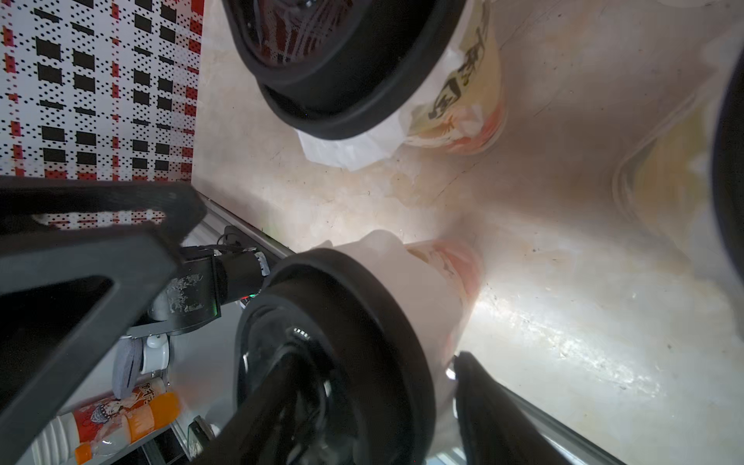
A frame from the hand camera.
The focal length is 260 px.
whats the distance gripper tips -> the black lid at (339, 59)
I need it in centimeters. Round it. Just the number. 10
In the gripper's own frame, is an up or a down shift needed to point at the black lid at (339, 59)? up
